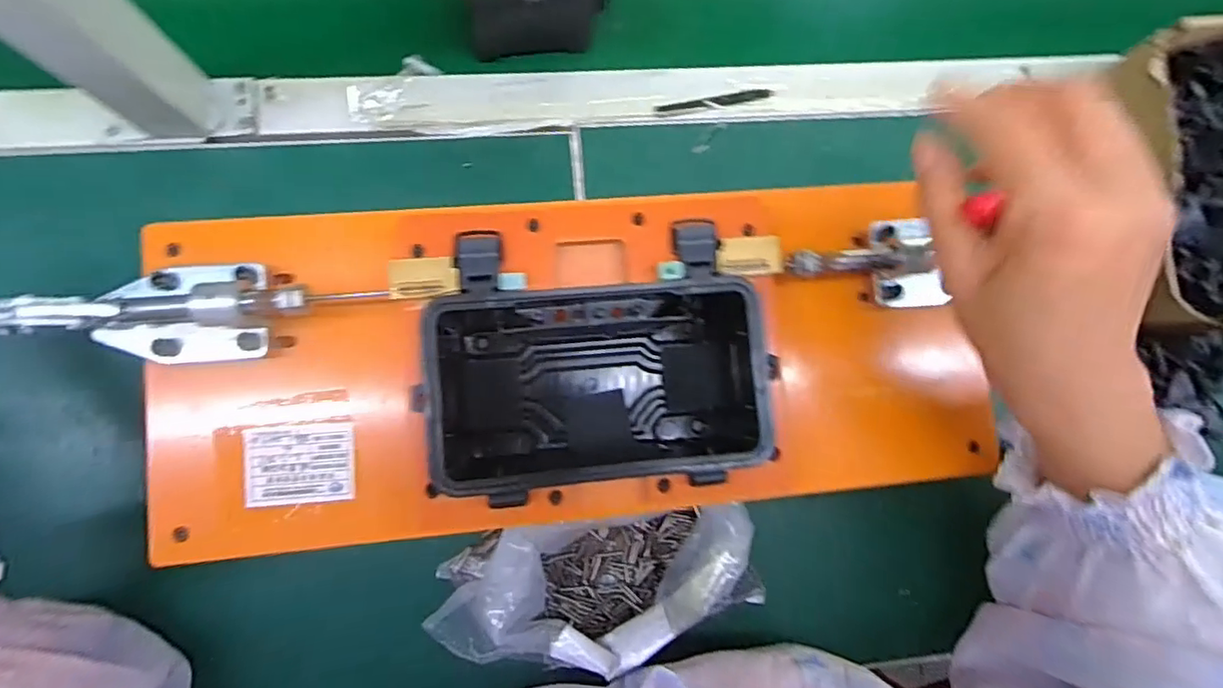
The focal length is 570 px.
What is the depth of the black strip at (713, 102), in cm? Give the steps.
Endpoints: (655, 112), (773, 91)
True size ~ 8.9 cm
Size in the image = sqrt((773 - 655)**2 + (112 - 91)**2) = 120 px
Distance from the camera = focal length * true size / size in the image = 570 * 8.9 / 120 = 42.3 cm
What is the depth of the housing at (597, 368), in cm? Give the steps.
Endpoints: (421, 363), (768, 363)
True size ~ 20.0 cm
Size in the image = 768 - 421 = 347 px
Distance from the camera = focal length * true size / size in the image = 570 * 20.0 / 347 = 32.9 cm
